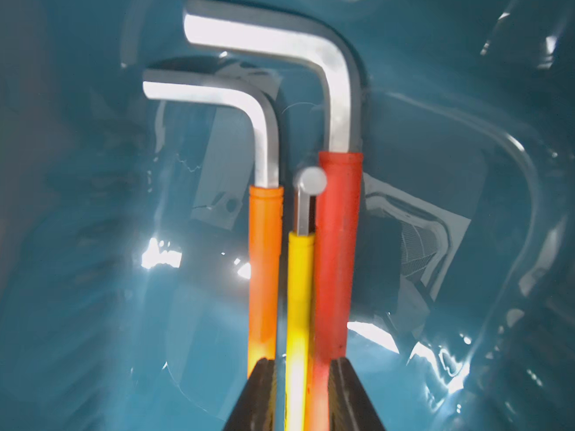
**Question:** how much do i slide the jaws over and up or down so they're lined up on the bare steel L-shaped hex key seen at (169,85)
(in mm) Positive means right and up.
**Answer:** [-38, 78]

**Question:** I need the approach-axis distance from the fingertips to the bare steel L-shaped hex key seen at (169,85). (in mm)
**Answer:** 23

